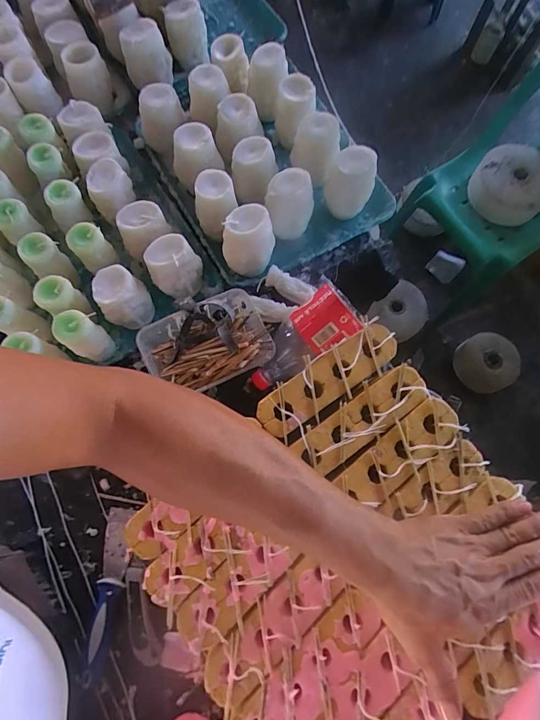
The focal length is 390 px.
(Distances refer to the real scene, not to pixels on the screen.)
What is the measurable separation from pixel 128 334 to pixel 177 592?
440mm

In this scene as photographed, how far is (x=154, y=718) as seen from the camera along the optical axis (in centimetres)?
50.7

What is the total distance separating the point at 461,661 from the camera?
1.137ft

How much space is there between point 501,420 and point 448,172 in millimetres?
875

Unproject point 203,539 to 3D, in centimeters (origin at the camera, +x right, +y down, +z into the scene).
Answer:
(-6.2, 16.8, 36.5)

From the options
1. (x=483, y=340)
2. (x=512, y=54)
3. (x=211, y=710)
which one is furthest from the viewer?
(x=512, y=54)

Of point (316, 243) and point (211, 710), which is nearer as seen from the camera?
point (211, 710)

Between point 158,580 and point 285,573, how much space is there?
11.7cm

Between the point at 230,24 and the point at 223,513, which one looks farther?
the point at 230,24

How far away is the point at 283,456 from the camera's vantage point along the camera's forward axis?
0.311 m

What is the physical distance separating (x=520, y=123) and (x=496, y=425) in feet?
4.235

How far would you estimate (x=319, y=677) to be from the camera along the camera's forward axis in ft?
1.112

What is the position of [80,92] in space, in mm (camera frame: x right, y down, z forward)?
(-392, -555, 809)

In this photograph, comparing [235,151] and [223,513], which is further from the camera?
[235,151]

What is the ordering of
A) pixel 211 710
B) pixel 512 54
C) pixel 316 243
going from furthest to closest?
pixel 512 54
pixel 316 243
pixel 211 710

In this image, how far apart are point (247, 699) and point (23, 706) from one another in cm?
17.3

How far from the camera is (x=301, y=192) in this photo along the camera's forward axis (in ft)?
1.996

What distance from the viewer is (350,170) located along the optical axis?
0.600m

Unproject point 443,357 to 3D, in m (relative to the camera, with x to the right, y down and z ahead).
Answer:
(0.639, -0.009, 1.433)

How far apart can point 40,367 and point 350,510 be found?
247 mm

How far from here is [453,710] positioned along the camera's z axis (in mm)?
313

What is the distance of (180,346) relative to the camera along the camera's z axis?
56.7 centimetres

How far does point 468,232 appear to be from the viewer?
1086 mm
